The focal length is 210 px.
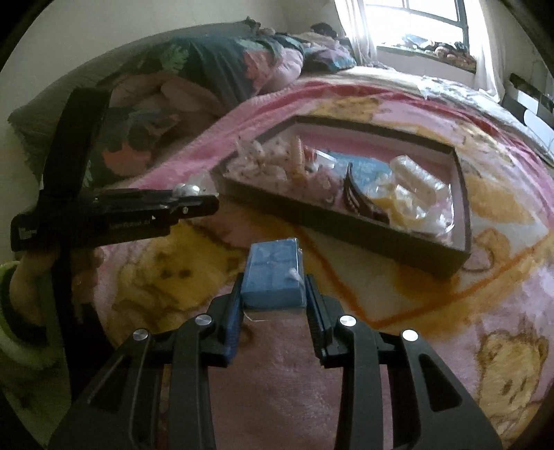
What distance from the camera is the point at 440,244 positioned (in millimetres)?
129

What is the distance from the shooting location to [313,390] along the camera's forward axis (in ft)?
0.360

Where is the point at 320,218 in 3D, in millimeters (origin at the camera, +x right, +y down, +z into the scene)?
(42, -9, 192)

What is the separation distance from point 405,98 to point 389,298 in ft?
2.173

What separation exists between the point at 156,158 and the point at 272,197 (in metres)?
0.451

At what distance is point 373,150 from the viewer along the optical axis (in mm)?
300

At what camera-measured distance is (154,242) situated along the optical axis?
0.237 meters

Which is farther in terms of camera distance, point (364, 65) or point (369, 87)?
point (364, 65)

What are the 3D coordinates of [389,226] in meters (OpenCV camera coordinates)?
(0.090, -0.001, 0.152)

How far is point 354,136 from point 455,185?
191 mm

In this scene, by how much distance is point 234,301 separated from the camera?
8.9 centimetres

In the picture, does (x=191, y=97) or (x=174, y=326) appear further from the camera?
(x=191, y=97)

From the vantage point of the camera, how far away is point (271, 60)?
0.521m

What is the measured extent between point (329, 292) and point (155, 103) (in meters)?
0.709

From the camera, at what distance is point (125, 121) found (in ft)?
1.344

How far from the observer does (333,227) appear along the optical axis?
19.0cm

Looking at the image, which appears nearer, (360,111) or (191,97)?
(360,111)

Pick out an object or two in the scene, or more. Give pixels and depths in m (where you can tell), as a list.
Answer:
- clear packets (412, 194)
- blue box (274, 273): 0.102 m
